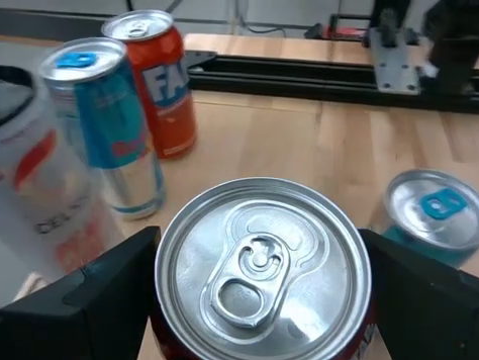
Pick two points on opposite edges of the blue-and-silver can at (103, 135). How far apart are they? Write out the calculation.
Physical size ≈ 13.7 cm
Endpoints: (77, 39), (127, 218)
Size in the image = √((127 - 77)² + (218 - 39)²) = 186 px
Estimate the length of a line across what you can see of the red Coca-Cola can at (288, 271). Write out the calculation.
Physical size ≈ 5.4 cm
Endpoints: (156, 271), (370, 271)
Size in the image = 370 - 156 = 214 px
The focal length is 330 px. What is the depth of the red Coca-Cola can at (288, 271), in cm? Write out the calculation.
Distance from the camera = focal length · physical size / size in the image = 330 · 5.4 / 214 = 8.3 cm
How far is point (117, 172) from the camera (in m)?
0.235
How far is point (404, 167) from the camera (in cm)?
36.7
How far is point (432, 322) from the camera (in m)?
0.070
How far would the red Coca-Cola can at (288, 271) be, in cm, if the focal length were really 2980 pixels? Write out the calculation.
Distance from the camera = focal length · physical size / size in the image = 2980 · 5.4 / 214 = 75.2 cm
